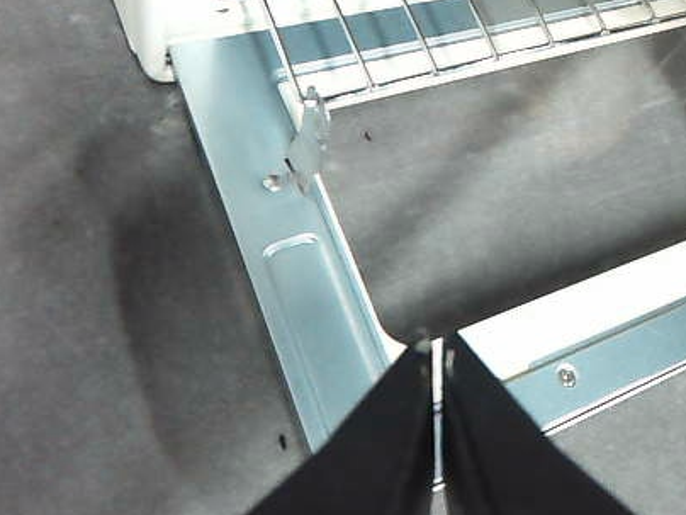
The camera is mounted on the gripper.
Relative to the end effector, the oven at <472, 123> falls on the right.
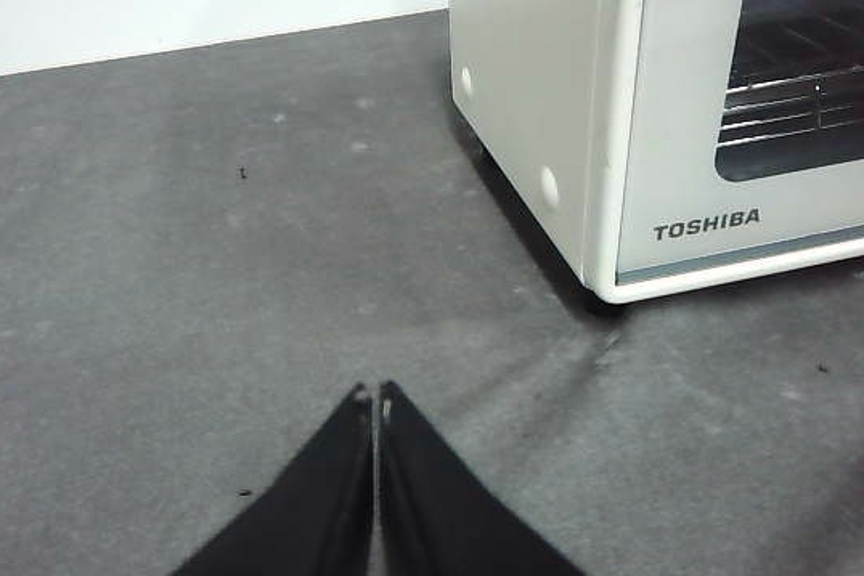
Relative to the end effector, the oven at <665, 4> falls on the right.
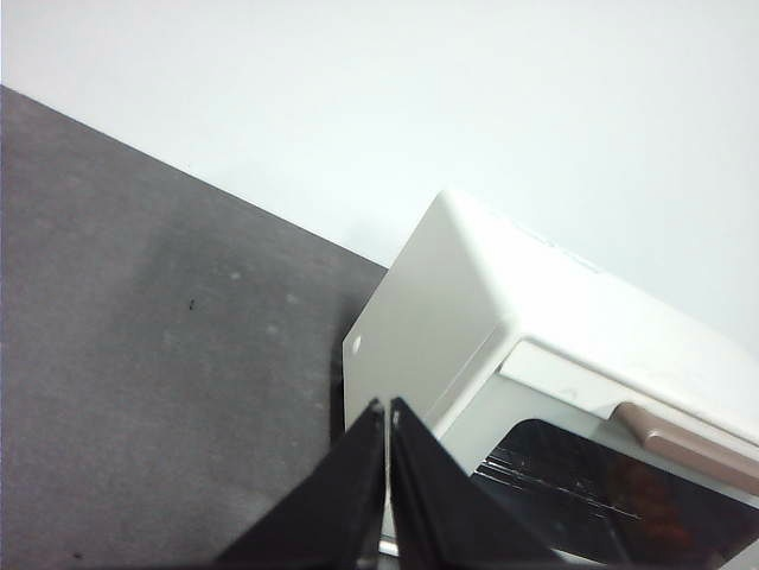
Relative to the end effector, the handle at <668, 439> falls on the right.
